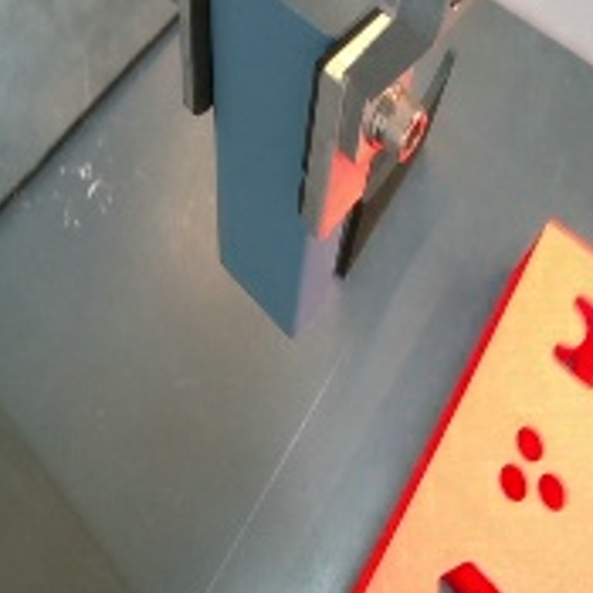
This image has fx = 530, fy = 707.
The z-distance from the camera to pixel (513,272) is 404mm.
The range from the camera to pixel (194,479) is 331mm.
From the viewpoint of this photo, pixel (245,25) is 125mm away.
Relative to pixel (32,547), pixel (245,337) is further back by 90mm.
Depth comparison of pixel (499,411) and pixel (425,357): the farther is pixel (425,357).
